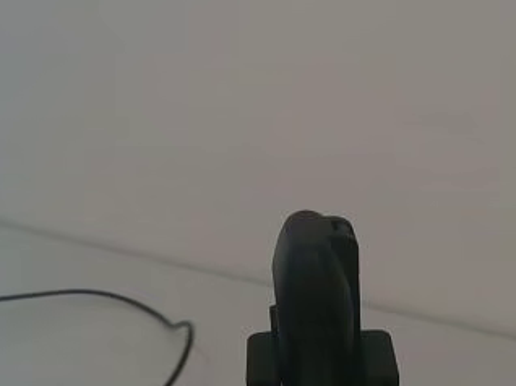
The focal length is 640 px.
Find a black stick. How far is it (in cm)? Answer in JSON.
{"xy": [313, 271], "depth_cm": 14.9}
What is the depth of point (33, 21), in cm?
68.3
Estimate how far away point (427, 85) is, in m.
0.49
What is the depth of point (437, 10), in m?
0.47
